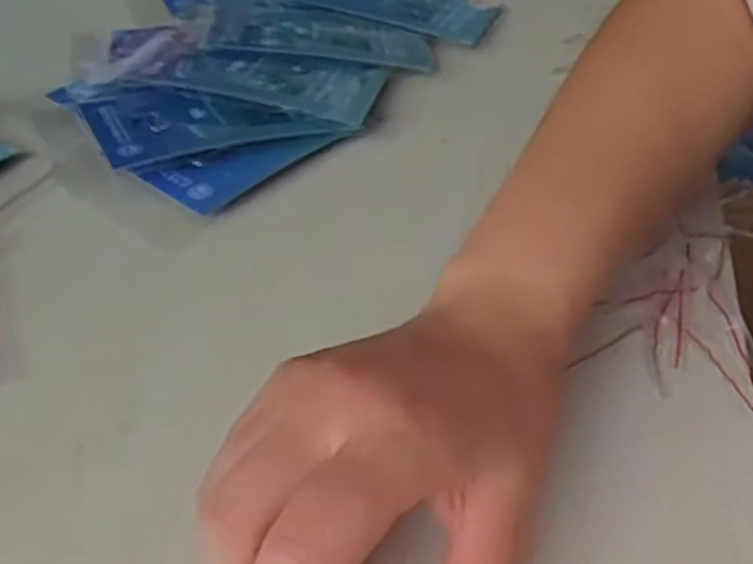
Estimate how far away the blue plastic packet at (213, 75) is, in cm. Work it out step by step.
Edges: (76, 47), (387, 80)
Actual span ≈ 18.3 cm
Span in pixels = √((387 - 76)² + (80 - 47)²) = 313 px
Focal length ≈ 780 px
Depth = focal length · actual span / span in pixels = 780 · 18.3 / 313 = 45.6 cm
